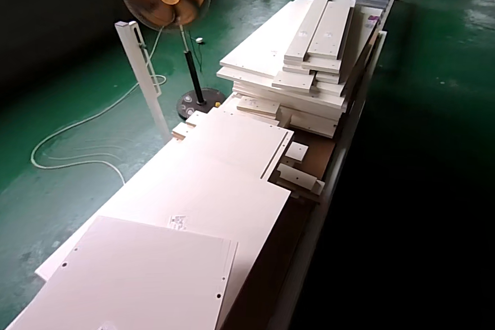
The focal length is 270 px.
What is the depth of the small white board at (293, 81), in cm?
106.8
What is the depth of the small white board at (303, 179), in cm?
97.1
